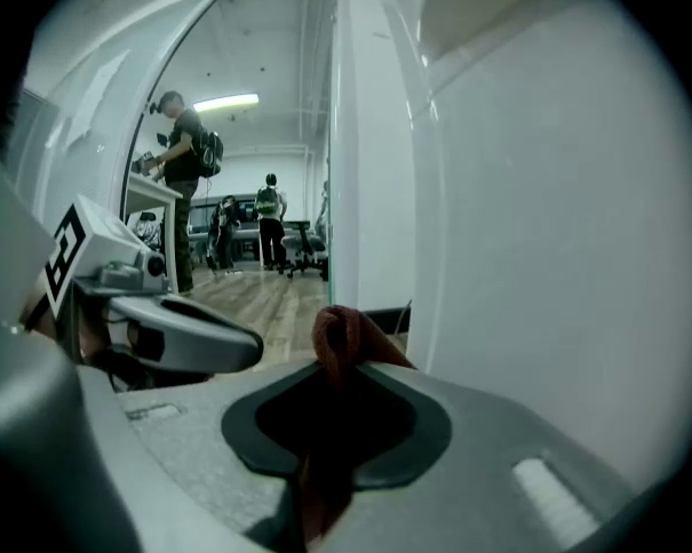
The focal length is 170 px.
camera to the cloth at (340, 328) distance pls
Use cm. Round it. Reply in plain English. The z-distance from the camera to the cloth at (340, 328) is 10 cm.
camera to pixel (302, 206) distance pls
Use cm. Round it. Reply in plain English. The z-distance from the camera to pixel (302, 206) is 408 cm.
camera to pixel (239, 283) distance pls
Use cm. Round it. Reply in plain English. The z-distance from the camera to pixel (239, 283) is 165 cm.
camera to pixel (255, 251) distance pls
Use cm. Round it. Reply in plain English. The z-distance from the camera to pixel (255, 251) is 401 cm.
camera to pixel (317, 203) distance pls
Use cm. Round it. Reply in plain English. The z-distance from the camera to pixel (317, 203) is 413 cm.
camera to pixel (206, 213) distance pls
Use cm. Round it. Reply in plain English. The z-distance from the camera to pixel (206, 213) is 349 cm.
